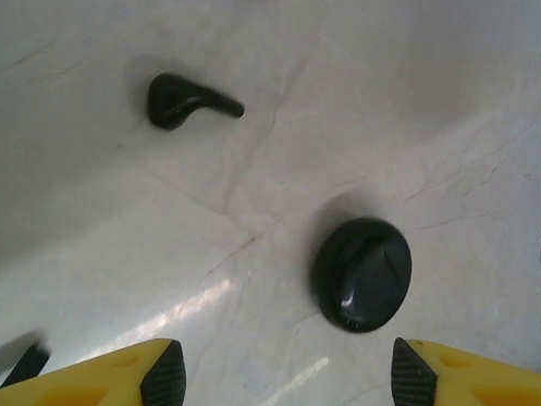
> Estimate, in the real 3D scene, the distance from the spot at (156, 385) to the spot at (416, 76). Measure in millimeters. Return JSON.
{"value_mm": 174}
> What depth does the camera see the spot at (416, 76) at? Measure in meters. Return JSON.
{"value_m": 0.196}
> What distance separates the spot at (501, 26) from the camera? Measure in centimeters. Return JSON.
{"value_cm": 23.3}
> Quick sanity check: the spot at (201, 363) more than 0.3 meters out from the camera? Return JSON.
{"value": false}
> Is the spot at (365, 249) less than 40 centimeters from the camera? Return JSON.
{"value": true}
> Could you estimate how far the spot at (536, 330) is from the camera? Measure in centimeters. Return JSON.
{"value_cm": 33.9}
